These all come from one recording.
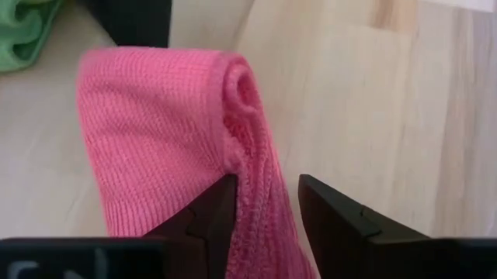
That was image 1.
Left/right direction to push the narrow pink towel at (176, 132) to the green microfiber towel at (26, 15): left.
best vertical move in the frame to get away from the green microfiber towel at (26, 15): down
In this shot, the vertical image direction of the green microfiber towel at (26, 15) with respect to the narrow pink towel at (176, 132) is up.
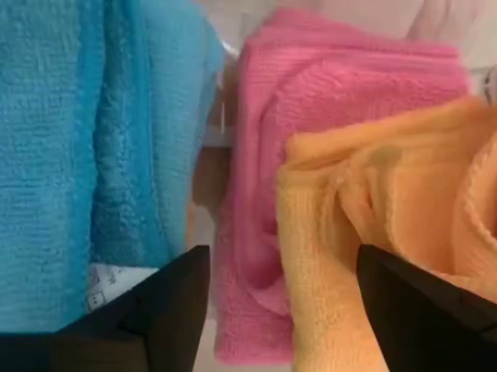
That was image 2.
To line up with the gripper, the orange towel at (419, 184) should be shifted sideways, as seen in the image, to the left.
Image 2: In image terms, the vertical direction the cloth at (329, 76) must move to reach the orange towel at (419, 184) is down.
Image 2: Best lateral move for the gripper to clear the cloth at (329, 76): left.
